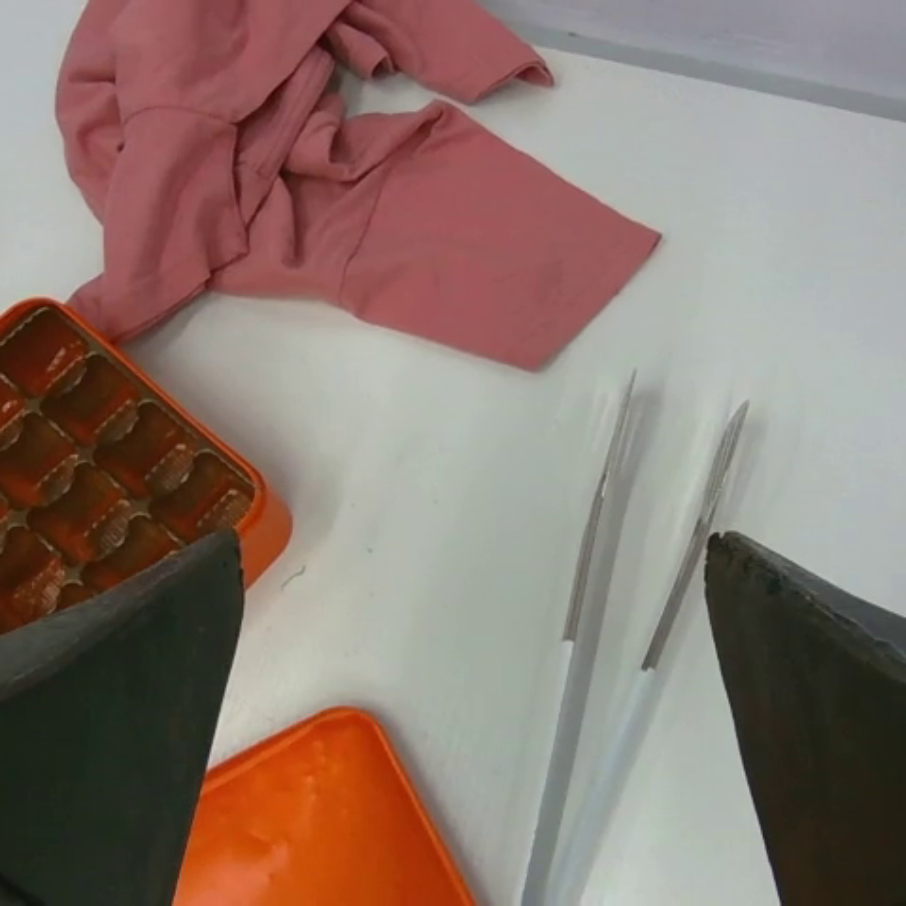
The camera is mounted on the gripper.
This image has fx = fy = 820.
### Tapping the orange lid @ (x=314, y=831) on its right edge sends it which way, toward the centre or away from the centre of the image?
away from the centre

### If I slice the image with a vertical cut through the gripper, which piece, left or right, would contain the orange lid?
left

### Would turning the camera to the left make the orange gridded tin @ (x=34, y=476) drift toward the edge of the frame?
no

